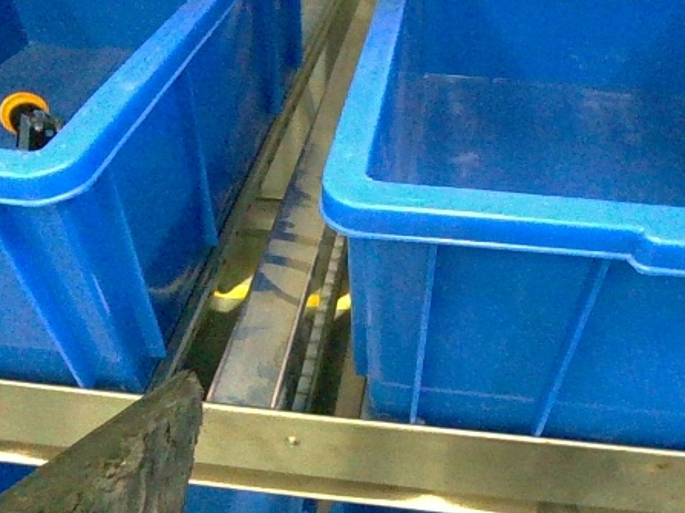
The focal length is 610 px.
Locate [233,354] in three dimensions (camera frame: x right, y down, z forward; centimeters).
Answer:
(-6.3, 5.7, 36.2)

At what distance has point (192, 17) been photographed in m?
0.35

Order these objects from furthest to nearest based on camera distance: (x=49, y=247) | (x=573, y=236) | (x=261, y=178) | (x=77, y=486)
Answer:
1. (x=261, y=178)
2. (x=49, y=247)
3. (x=573, y=236)
4. (x=77, y=486)

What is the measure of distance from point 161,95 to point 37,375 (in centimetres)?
17.1

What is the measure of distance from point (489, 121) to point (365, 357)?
0.36 m

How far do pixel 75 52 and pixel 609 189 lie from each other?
1.913 feet

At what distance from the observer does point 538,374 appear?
0.930 feet

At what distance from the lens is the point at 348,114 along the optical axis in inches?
10.99

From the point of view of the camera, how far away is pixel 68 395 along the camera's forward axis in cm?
32.7

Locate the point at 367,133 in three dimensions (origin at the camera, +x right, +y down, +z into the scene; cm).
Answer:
(1.1, -5.2, 26.1)

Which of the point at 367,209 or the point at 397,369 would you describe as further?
the point at 397,369

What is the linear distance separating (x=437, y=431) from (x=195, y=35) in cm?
24.5

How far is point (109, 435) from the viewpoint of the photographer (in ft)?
0.27

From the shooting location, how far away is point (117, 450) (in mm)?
79

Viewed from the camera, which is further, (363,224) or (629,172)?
(629,172)

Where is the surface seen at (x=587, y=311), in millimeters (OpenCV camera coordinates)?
(99, 22, 238)

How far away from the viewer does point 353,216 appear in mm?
223

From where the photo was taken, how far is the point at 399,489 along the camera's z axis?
327mm

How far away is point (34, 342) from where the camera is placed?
1.081ft

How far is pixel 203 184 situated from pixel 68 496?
1.123 feet

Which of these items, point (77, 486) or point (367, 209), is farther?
point (367, 209)

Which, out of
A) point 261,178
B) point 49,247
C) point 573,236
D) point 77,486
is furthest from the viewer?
point 261,178

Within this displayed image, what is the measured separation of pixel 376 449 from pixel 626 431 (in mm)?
132
